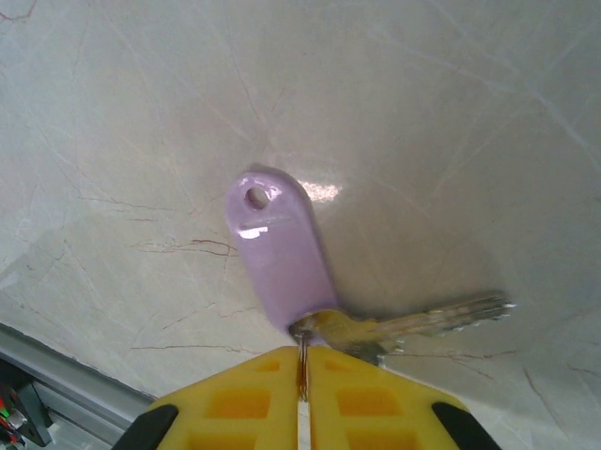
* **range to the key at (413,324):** 82 mm
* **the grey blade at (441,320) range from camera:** 78 mm
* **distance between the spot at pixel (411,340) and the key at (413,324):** 5 mm
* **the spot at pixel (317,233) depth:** 83 mm
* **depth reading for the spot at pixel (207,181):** 90 mm
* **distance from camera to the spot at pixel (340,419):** 60 mm
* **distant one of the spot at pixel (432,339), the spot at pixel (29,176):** The spot at pixel (29,176)
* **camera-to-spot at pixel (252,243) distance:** 91 mm
